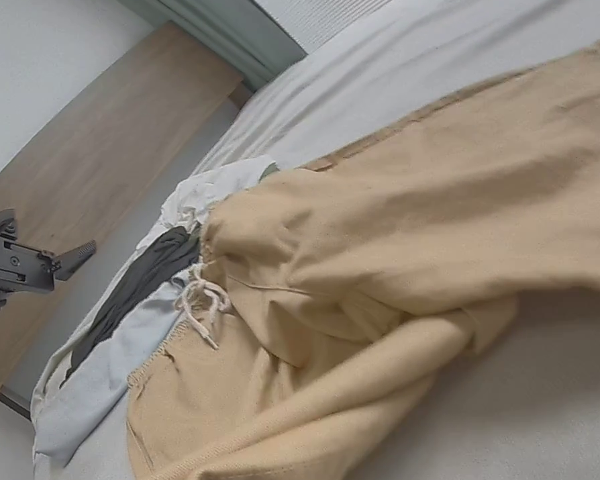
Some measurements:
Question: i need the depth for the spot at pixel [208, 59]
Round it.
Answer: 134 cm

Question: Guess how far the spot at pixel [425, 227] is from the lens. Round it.
Answer: 19 cm

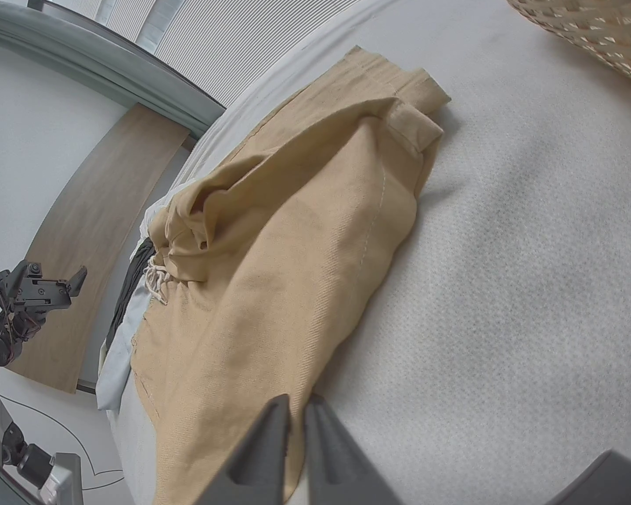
Question: i need the depth for the spot at pixel [343, 416]
Round it.
Answer: 7 cm

Question: Guess how far the spot at pixel [138, 158] is from the lens. Round it.
Answer: 95 cm

